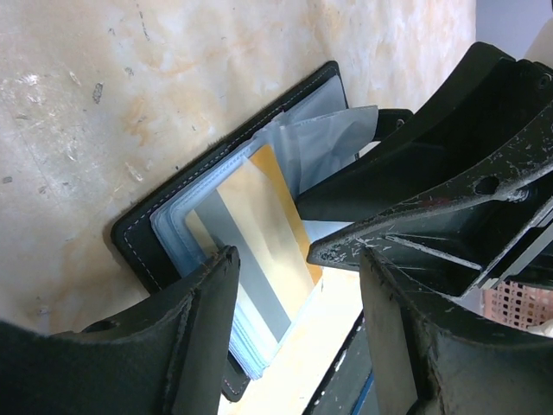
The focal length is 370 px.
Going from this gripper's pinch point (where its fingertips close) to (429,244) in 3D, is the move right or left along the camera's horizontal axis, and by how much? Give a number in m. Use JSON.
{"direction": "right", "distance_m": 0.061}

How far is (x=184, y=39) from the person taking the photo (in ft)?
0.45

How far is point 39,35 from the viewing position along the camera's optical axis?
3.98 inches

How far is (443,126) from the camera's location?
17.3 centimetres

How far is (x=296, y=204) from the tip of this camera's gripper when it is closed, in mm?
45

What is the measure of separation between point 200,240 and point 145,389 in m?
0.08

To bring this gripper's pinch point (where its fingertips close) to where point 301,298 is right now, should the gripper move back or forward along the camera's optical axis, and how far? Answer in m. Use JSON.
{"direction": "forward", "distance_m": 0.047}

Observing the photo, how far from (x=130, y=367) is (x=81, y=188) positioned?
75 millimetres

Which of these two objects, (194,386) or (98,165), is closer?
(194,386)

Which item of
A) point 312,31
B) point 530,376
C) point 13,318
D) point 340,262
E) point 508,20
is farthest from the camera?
point 508,20

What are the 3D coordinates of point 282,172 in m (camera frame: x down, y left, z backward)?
(-0.017, -0.003, -0.177)

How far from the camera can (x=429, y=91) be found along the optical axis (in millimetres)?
363

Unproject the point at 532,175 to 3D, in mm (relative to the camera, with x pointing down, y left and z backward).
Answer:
(-12, -95, -133)

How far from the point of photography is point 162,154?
135 mm

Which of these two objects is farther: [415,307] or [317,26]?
[317,26]

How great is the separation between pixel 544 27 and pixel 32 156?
205mm

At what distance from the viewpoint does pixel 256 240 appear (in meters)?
0.17

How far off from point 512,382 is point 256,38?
0.519 feet

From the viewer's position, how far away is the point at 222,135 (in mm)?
156

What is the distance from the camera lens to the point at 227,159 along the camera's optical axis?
153 mm

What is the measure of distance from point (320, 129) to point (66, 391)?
167mm

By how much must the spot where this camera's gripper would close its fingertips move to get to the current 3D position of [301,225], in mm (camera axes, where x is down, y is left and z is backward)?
(-10, -5, -43)

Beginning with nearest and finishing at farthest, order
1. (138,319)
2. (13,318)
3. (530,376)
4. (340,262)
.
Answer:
1. (530,376)
2. (138,319)
3. (13,318)
4. (340,262)

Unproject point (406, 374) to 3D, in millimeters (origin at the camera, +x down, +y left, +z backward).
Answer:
(38, -29, -83)

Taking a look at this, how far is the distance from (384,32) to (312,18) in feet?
0.31

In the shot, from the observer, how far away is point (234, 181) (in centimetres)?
15.6
